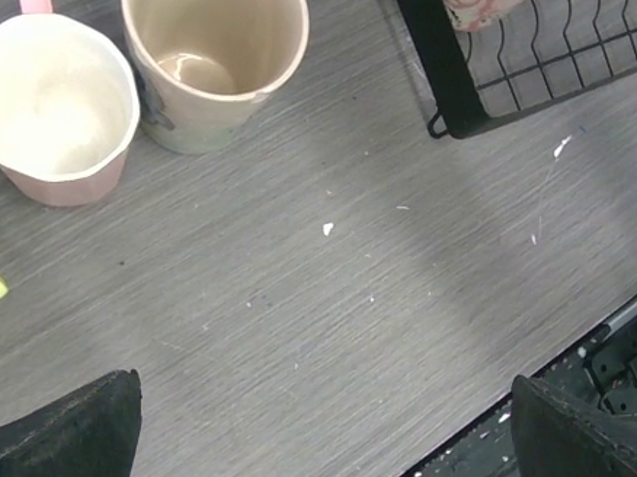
State which way the pink cup at (45,79) must move sideways for it to be horizontally centred in the photo. -> right
Along the gripper's pointing axis, does a displacement of 52 centimetres bring the fingertips beyond the plane level with the pink cup at (45,79)? Write 1 for yes and 0 for no. -> 1
